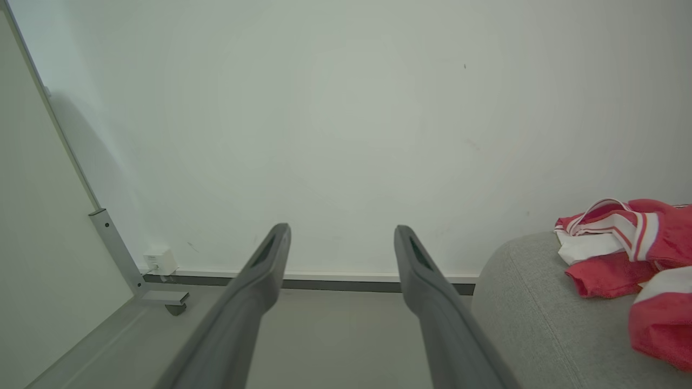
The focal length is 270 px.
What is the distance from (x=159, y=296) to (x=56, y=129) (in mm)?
549

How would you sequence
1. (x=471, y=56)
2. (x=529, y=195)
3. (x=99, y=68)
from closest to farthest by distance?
(x=471, y=56) → (x=529, y=195) → (x=99, y=68)

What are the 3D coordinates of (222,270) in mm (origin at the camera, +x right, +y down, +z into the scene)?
(-436, 201, 944)

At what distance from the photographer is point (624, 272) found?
0.269 metres

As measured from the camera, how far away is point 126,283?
82.3cm

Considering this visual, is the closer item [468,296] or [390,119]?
[390,119]

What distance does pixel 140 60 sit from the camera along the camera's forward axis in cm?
66.4

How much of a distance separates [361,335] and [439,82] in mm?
633

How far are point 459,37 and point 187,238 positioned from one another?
0.966 meters

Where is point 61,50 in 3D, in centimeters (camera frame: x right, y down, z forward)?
(-79.3, -46.2, 69.5)

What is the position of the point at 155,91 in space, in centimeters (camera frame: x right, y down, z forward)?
(-50.5, -33.1, 69.5)

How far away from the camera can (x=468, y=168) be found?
0.608 m

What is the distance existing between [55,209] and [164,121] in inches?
14.13

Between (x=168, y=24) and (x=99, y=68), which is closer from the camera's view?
(x=168, y=24)

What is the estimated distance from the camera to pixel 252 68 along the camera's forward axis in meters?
0.617

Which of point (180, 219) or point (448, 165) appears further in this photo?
point (180, 219)

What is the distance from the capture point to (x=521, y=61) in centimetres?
49.7

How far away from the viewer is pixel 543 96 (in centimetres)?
51.5

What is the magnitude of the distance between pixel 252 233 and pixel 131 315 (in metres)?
0.501

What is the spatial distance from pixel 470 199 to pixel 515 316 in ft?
1.201

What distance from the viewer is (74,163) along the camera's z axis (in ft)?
2.322

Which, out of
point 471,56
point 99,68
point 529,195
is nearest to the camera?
point 471,56

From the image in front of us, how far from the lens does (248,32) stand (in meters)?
0.582
